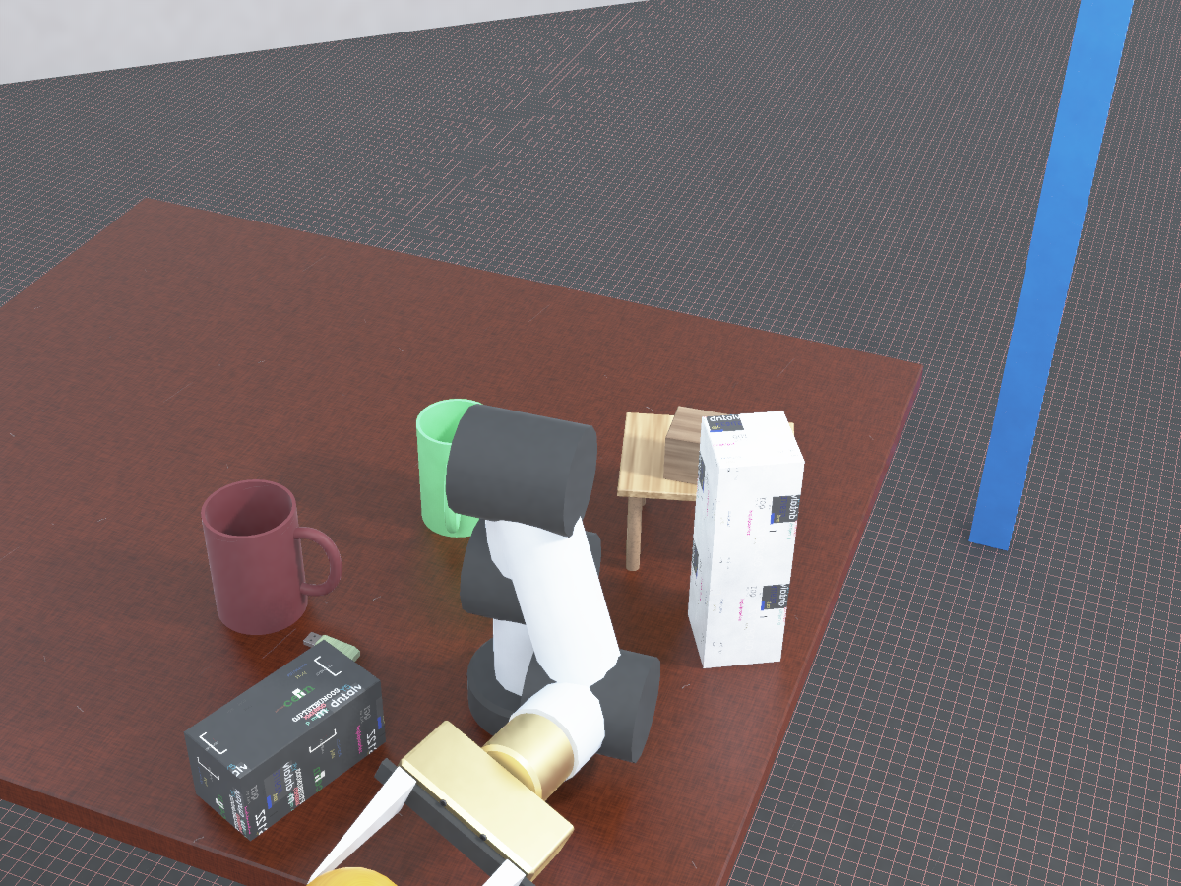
Range to the mug at 261,562?
Options: 2.31 m | 4.20 m | 1.27 m
1.27 m
Guess how far the point at 618,396 is from the lens.
Options: 1.60 m | 2.24 m
1.60 m
Which one is closer to the lens, the point at 135,152 or the box at 743,537, in this image?
Options: the point at 135,152 | the box at 743,537
the box at 743,537
Estimate depth: the point at 820,157.
Options: 1.71 m | 3.70 m
3.70 m
Length of the straight line joining the mug at 261,562 and the point at 486,628?
Options: 0.20 m | 0.55 m | 0.92 m | 0.33 m
0.20 m
The point at 552,592 vs the point at 486,628, which is nearer the lens?
Options: the point at 552,592 | the point at 486,628
the point at 552,592
For this image, determine the depth of the point at 486,788.
Options: 1.04 m | 1.77 m
1.04 m
